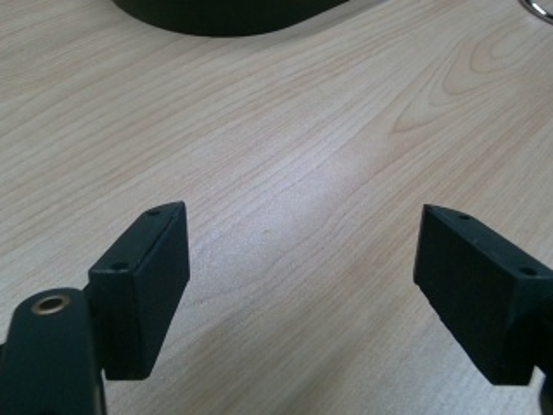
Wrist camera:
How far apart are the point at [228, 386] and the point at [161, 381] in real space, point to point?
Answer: approx. 20 mm
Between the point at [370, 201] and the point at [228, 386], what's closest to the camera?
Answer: the point at [228, 386]
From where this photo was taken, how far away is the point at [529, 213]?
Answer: approx. 158 mm
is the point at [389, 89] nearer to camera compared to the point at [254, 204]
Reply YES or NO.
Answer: NO
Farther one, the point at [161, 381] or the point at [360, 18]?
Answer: the point at [360, 18]
